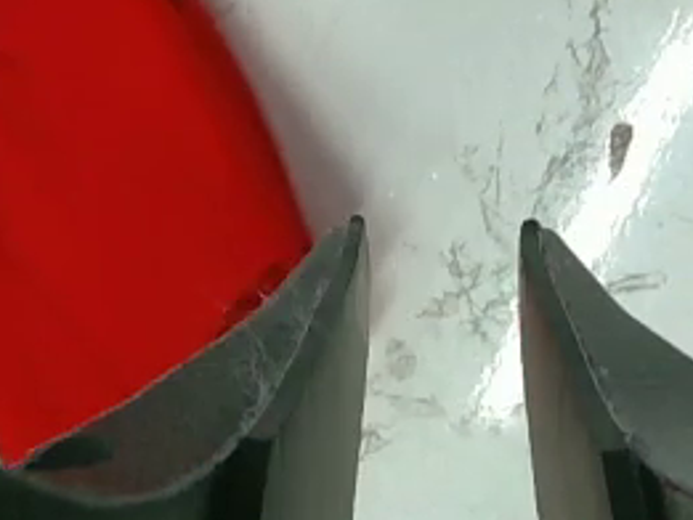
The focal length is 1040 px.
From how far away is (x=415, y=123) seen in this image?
0.333 m

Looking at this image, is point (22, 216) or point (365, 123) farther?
point (22, 216)

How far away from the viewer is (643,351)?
3.85 inches

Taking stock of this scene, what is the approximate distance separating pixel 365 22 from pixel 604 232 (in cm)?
10.9

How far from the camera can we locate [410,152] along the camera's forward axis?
336mm

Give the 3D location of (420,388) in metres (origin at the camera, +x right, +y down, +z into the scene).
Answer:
(0.025, 0.041, 0.345)

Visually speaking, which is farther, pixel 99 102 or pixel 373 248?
pixel 99 102

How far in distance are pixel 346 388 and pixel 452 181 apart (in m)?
0.215

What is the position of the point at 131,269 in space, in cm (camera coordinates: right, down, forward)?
(-8.1, 0.2, 41.2)

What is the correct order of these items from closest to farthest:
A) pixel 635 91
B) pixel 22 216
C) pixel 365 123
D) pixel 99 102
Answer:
1. pixel 635 91
2. pixel 365 123
3. pixel 99 102
4. pixel 22 216

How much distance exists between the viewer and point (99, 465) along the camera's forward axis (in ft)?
0.246

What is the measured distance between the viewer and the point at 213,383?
95mm

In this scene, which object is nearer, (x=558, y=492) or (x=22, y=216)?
(x=558, y=492)

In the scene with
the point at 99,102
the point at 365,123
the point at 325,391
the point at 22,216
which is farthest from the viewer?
the point at 22,216

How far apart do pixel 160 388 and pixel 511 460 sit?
0.805 feet

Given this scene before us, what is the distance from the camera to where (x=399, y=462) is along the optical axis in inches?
13.91

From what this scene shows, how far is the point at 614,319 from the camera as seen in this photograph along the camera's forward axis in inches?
4.24

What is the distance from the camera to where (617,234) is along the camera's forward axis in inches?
11.50

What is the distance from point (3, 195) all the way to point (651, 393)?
15.97 inches

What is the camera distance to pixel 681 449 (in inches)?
2.94

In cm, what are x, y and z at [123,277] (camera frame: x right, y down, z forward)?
(-8.5, 0.5, 41.4)

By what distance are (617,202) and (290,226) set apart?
0.120 meters

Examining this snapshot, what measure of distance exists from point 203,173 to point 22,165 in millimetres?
104
